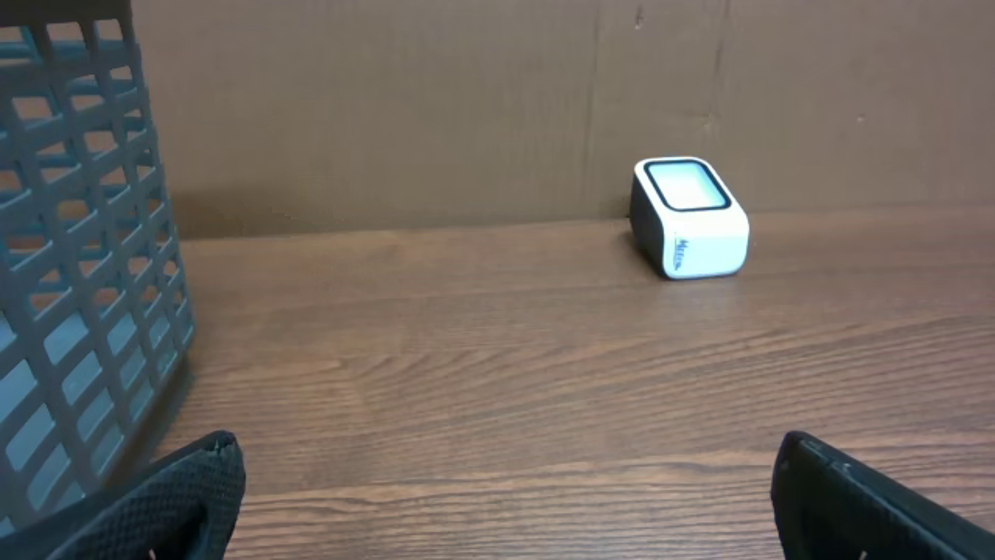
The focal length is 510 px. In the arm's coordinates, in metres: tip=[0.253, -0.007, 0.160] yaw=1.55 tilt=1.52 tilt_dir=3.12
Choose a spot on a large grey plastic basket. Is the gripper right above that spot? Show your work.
Large grey plastic basket: pixel (78, 280)
Spot straight below the gripper: below the image
Offset right in the image ≈ -0.194 m
Offset up in the image ≈ 0.132 m
Image right, in the arm's axes = (cos(yaw), sin(yaw)) = (cos(1.55), sin(1.55)) = (0.021, 1.000)
Image up, in the arm's axes = (-sin(yaw), cos(yaw)) = (-1.000, 0.021)
Move = offset right × image right + offset up × image up = -0.194 × (0.021, 1.000) + 0.132 × (-1.000, 0.021) = (-0.136, -0.191) m
Target = tip + move = (0.253, -0.007) + (-0.136, -0.191) = (0.117, -0.198) m
Distance to move = √((-0.136)² + (-0.191)²) = 0.234 m
Lined up (within 0.02 m)? 0.234 ≥ 0.02, so no
